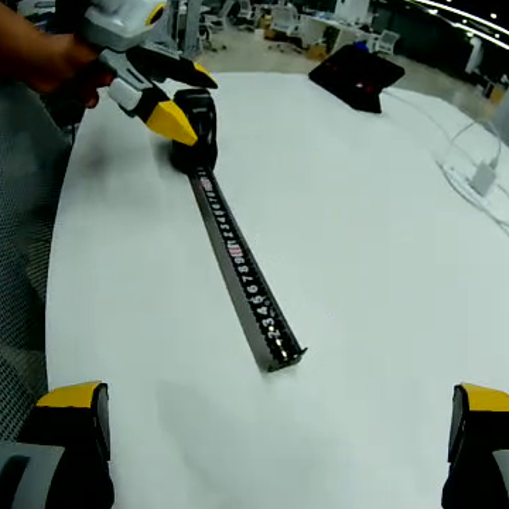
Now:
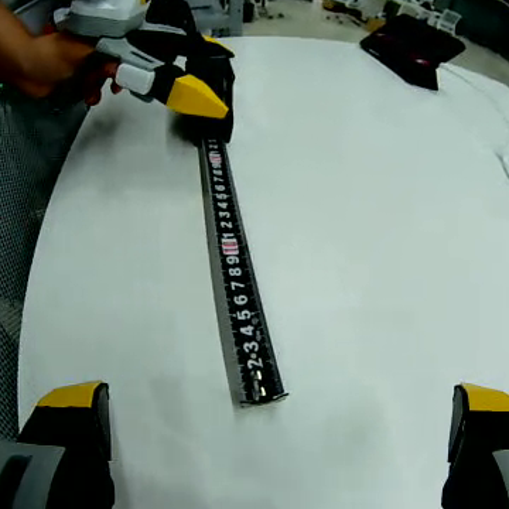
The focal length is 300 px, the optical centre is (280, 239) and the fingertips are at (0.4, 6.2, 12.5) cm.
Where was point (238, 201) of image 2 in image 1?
[233, 216]
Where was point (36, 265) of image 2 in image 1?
[51, 278]
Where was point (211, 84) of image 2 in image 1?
[186, 111]
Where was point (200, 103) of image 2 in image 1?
[174, 129]
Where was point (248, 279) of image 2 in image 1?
[255, 273]
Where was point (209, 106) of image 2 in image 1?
[181, 133]
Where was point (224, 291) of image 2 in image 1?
[238, 284]
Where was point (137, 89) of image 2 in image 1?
[125, 105]
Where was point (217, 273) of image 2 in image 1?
[228, 273]
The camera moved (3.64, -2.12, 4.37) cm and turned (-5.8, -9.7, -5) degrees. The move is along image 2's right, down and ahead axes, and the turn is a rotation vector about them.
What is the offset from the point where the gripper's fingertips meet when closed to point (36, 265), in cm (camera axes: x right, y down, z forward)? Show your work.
In image 1: (51, 278)
Lens distortion: too large to triangulate
Depth by eye ≈ 18.2 cm
Right of the camera ≈ -19.7 cm
Down from the camera ≈ 2.1 cm
Offset = (right, down, depth) - fingertips = (-19.7, 2.1, 18.2) - (0.4, 6.2, 12.5) = (-20.1, -4.1, 5.7) cm
Between the fingers? no
